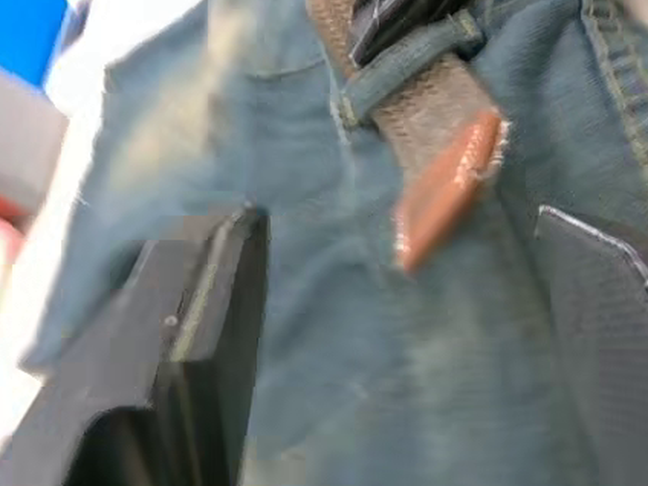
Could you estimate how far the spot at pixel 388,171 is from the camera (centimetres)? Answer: 21.2 cm
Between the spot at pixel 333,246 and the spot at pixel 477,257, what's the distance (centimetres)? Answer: 6.7 cm
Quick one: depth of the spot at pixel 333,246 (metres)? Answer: 0.225 m
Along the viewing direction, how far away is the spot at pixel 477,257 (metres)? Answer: 0.172 m
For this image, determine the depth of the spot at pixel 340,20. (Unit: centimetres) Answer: 25.1 cm
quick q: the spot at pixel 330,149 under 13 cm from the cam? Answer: no
